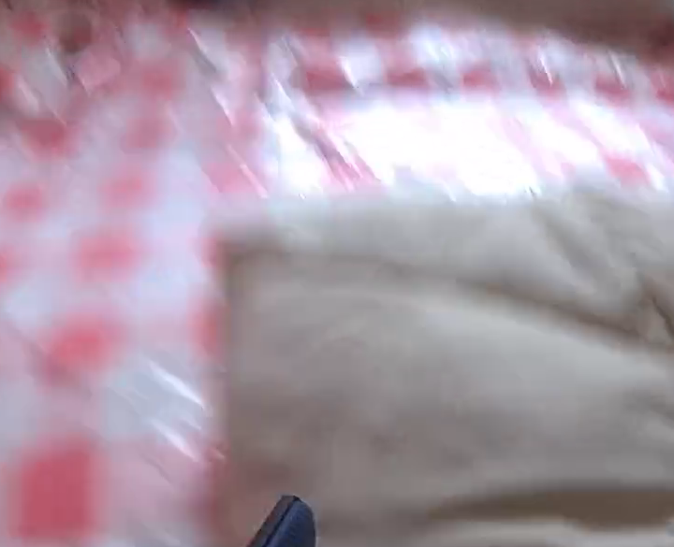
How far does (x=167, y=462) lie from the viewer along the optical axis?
286 millimetres

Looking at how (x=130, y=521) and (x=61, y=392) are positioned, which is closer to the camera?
(x=130, y=521)

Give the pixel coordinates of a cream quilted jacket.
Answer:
(501, 440)

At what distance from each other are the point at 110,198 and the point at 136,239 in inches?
3.45

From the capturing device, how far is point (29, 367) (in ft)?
1.10

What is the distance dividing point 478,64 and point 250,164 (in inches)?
17.44

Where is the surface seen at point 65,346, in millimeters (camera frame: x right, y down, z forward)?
(-183, 40, 352)

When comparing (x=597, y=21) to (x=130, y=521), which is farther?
(x=597, y=21)

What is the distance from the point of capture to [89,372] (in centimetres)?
33.5

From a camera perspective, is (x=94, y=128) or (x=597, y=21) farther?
(x=597, y=21)

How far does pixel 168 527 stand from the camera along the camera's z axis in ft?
0.83

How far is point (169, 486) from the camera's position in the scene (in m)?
0.27

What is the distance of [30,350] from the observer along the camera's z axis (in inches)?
13.67

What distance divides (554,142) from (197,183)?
43.0 centimetres

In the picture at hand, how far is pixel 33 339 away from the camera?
35.6 cm

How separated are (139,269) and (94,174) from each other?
19.7 centimetres

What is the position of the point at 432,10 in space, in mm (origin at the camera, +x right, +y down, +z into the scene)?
(151, -501, 1009)

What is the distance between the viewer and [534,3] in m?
1.13
